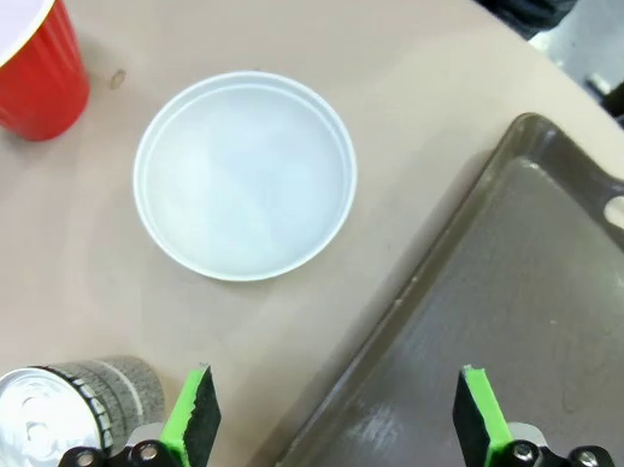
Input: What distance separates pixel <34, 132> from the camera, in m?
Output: Close to 0.243 m.
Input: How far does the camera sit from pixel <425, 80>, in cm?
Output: Close to 29.4 cm.
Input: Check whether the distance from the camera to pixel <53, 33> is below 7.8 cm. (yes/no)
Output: no
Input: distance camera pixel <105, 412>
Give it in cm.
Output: The depth is 14.2 cm.
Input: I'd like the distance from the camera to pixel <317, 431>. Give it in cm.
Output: 23.2 cm or so.
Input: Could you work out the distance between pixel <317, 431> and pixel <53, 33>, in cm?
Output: That's roughly 26.2 cm.
